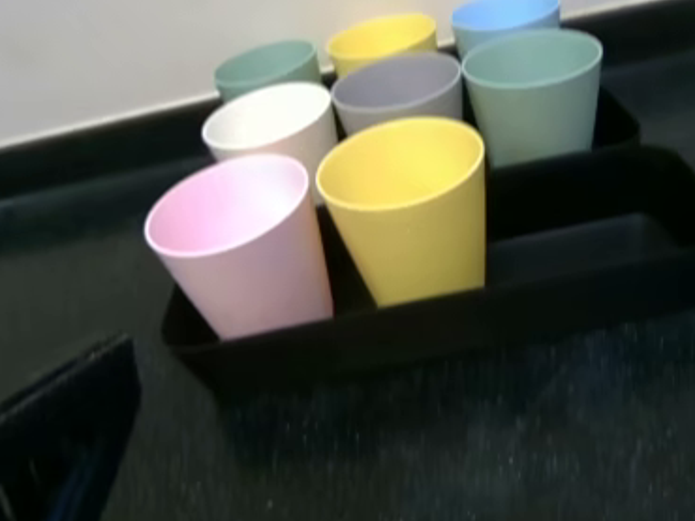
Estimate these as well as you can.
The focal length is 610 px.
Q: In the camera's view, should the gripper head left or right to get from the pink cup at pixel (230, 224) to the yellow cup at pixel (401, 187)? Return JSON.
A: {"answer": "right"}
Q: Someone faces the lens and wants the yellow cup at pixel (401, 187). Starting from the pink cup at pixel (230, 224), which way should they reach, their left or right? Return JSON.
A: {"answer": "left"}
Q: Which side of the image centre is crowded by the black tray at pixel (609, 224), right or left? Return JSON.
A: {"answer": "right"}
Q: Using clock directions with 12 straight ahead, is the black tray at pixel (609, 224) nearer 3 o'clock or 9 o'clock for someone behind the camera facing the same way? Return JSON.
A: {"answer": "3 o'clock"}
